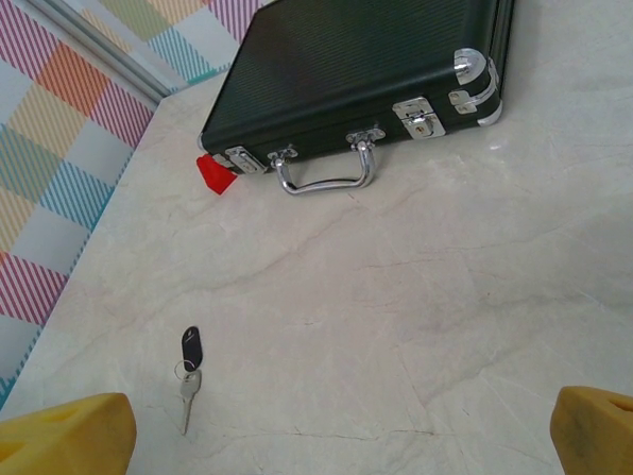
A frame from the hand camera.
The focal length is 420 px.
Question: Give the straight-line distance between the black case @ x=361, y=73 and the tool tip. (in mm) A rough figure will do.
Answer: 283mm.

